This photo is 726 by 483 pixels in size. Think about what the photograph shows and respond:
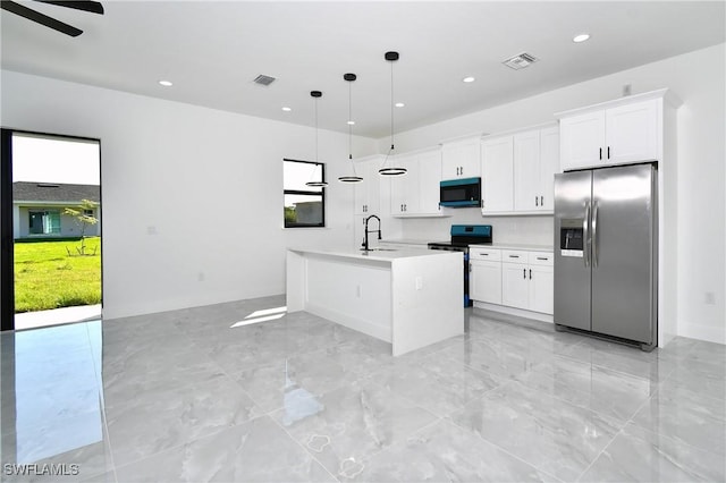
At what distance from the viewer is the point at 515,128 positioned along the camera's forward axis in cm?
497

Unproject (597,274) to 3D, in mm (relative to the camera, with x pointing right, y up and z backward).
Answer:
(2400, -343, -3740)

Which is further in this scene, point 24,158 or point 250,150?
point 250,150

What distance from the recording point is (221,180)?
5633mm

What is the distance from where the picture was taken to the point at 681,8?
2934 mm

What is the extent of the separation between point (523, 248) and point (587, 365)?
174 cm

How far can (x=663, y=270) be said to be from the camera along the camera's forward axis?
11.5 ft

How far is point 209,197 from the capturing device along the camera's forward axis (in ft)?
18.1

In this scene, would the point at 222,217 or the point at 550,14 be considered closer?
the point at 550,14

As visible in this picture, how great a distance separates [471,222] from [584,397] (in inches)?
140

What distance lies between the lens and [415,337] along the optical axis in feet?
11.6

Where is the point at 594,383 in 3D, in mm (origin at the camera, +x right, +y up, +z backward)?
(1735, -1065, -2730)

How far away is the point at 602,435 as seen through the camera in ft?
6.76

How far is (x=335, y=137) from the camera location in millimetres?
6949

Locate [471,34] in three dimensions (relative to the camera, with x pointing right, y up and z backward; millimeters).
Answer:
(986, 1884, -3322)

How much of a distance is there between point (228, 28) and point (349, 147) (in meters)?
4.08

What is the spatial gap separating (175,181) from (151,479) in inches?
171

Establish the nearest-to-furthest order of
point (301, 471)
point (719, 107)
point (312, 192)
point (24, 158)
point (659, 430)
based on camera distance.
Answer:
point (301, 471)
point (659, 430)
point (719, 107)
point (24, 158)
point (312, 192)

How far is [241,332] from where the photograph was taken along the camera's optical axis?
4.11 metres

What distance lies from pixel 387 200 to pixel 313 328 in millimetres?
3377

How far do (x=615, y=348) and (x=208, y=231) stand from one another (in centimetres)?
531

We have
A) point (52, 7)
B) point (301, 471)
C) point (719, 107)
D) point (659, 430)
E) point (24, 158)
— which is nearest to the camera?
point (301, 471)

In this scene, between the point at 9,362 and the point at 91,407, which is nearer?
the point at 91,407
